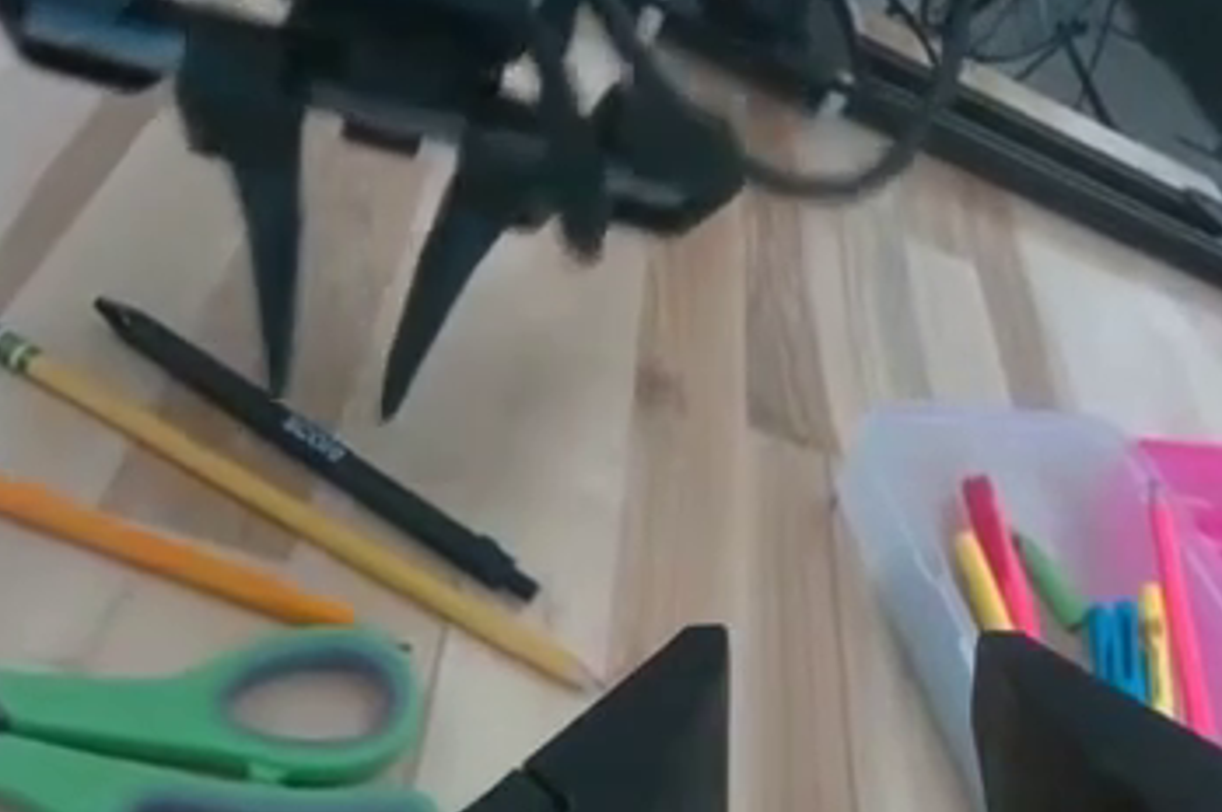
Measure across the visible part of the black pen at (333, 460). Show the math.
True size ≈ 14.5 cm
Opposite edges: (95, 300), (531, 593)
Apparent size = √((531 - 95)² + (593 - 300)²) = 525 px
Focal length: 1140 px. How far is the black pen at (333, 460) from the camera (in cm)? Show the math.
Depth = focal length · true size / apparent size = 1140 · 14.5 / 525 = 31.5 cm
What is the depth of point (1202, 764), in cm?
7.6
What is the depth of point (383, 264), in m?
0.383
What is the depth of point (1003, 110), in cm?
71.2
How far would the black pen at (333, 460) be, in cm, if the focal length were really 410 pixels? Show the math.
Depth = focal length · true size / apparent size = 410 · 14.5 / 525 = 11.3 cm
